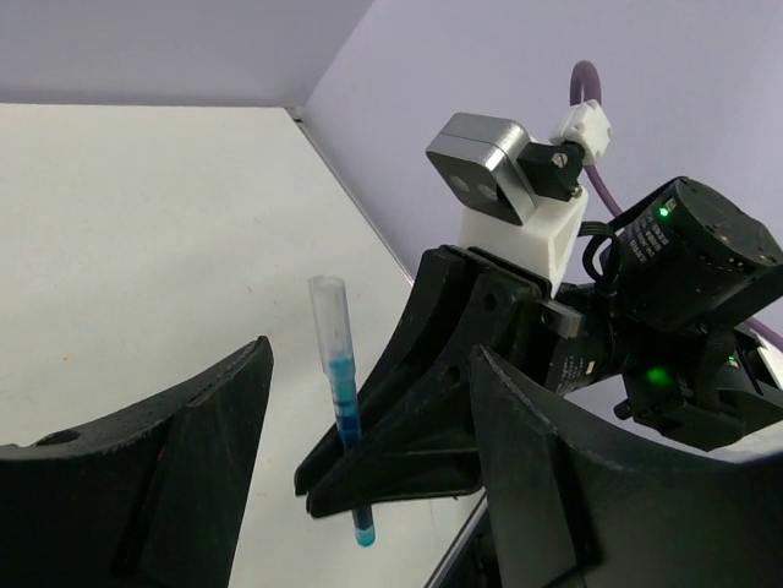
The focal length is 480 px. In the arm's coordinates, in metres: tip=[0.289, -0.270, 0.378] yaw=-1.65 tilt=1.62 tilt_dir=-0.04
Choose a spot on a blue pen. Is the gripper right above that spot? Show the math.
Blue pen: at (344, 395)
Spot straight below the gripper: (93, 577)
Gap right in the picture ≈ 0.013 m
Gap up in the picture ≈ 0.009 m
Picture right, in the arm's axes = (cos(yaw), sin(yaw)) = (cos(-1.65), sin(-1.65)) = (-0.079, -0.997)
Picture up, in the arm's axes = (-sin(yaw), cos(yaw)) = (0.997, -0.079)
Move = gap right · picture right + gap up · picture up = 0.013 · (-0.079, -0.997) + 0.009 · (0.997, -0.079) = (0.008, -0.014) m
New position = tip + move = (0.289, -0.270) + (0.008, -0.014) = (0.297, -0.284) m
Length of the move = √(0.008² + (-0.014)²) = 0.016 m
Lined up (within 0.02 m)? 0.016 < 0.02, so yes
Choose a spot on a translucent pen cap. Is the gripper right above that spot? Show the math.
Translucent pen cap: at (338, 331)
Spot straight below the gripper: (93, 577)
Gap right in the picture ≈ -0.003 m
Gap up in the picture ≈ 0.020 m
Picture right, in the arm's axes = (cos(yaw), sin(yaw)) = (cos(-1.65), sin(-1.65)) = (-0.079, -0.997)
Picture up, in the arm's axes = (-sin(yaw), cos(yaw)) = (0.997, -0.079)
Move = gap right · picture right + gap up · picture up = -0.003 · (-0.079, -0.997) + 0.020 · (0.997, -0.079) = (0.020, 0.001) m
New position = tip + move = (0.289, -0.270) + (0.020, 0.001) = (0.309, -0.269) m
Length of the move = √(0.020² + 0.001²) = 0.02002 m
Lined up (within 0.02 m)? 0.02002 ≥ 0.02, so no
